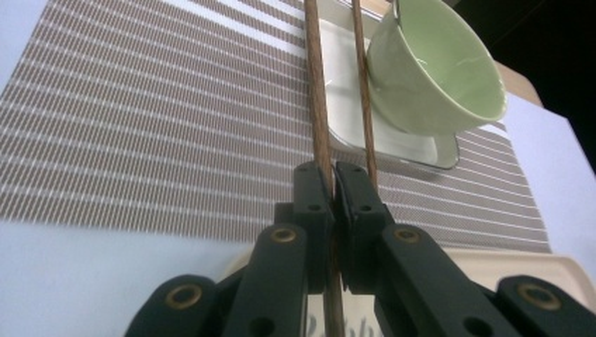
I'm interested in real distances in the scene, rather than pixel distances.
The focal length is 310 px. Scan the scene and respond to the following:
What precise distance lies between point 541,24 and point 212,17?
1.409m

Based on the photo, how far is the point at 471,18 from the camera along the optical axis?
1191mm

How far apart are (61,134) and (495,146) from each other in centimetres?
39.7

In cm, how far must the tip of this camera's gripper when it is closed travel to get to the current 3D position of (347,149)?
11.3

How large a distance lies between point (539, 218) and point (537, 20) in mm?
1204

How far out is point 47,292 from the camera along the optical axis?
0.388 feet

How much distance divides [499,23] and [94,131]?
1469mm

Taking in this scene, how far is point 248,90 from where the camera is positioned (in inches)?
8.09

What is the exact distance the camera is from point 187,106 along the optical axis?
18.0 centimetres

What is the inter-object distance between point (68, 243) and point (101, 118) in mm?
63

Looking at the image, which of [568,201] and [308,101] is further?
[568,201]

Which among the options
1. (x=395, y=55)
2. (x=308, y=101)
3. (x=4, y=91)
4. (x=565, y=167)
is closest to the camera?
(x=4, y=91)

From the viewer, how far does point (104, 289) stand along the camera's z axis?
0.127 metres

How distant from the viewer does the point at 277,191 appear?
186mm

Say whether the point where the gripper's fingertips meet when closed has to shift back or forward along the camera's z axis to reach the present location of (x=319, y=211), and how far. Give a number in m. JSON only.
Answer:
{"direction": "back", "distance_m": 0.037}

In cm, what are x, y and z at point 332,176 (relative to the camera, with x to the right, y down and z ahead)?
(1.2, 0.3, 11.0)

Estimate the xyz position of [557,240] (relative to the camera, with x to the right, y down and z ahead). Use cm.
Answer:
(28.4, 7.9, 33.2)

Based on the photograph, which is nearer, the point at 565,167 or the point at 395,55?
the point at 395,55

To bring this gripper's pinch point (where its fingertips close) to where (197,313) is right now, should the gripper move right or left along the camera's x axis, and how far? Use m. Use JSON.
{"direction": "left", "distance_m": 0.026}

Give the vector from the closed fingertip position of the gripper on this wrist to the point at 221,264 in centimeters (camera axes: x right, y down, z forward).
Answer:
(-4.8, 4.1, 4.0)

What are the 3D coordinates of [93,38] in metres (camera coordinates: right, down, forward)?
(-0.114, -0.072, 0.168)

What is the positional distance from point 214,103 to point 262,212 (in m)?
0.074

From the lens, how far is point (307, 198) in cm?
8.3

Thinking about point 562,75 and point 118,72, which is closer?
point 118,72

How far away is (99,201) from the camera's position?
0.455ft

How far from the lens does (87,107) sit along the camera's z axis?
0.153m

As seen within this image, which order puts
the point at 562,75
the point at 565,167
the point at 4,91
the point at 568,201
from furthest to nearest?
the point at 562,75, the point at 565,167, the point at 568,201, the point at 4,91
